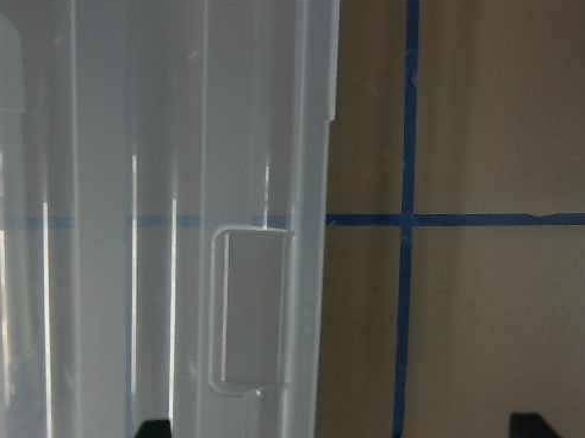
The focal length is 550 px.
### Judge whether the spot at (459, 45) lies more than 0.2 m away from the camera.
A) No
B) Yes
B) Yes

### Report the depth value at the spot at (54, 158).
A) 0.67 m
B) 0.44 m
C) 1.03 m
B) 0.44 m

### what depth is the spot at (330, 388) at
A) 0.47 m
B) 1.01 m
A) 0.47 m

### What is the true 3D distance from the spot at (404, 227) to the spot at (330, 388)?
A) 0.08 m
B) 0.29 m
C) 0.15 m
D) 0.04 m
C) 0.15 m

